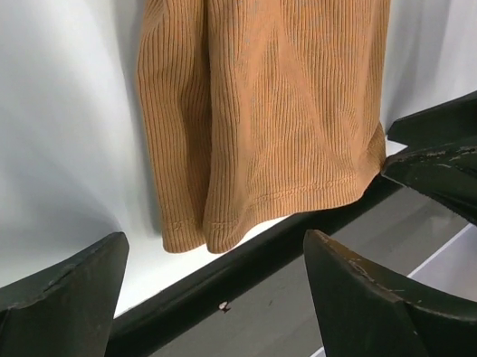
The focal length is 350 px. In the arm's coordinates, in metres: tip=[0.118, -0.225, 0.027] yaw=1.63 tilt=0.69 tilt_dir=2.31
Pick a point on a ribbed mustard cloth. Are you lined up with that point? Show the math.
Ribbed mustard cloth: at (261, 68)
Spot straight below the gripper: (209, 236)
Error right in the image: about 0.029 m
Error up in the image: about 0.065 m
Image right, in the arm's axes = (cos(yaw), sin(yaw)) = (cos(1.63), sin(1.63)) = (-0.059, 0.998)
Image up, in the arm's axes = (-sin(yaw), cos(yaw)) = (-0.998, -0.059)
Move = error right * image right + error up * image up = 0.029 * (-0.059, 0.998) + 0.065 * (-0.998, -0.059) = (-0.067, 0.025) m
New position = tip + move = (0.118, -0.225) + (-0.067, 0.025) = (0.051, -0.200) m
Length of the move = sqrt((-0.067)^2 + 0.025^2) = 0.072 m
Lined up (within 0.02 m)? 0.072 >= 0.02, so no
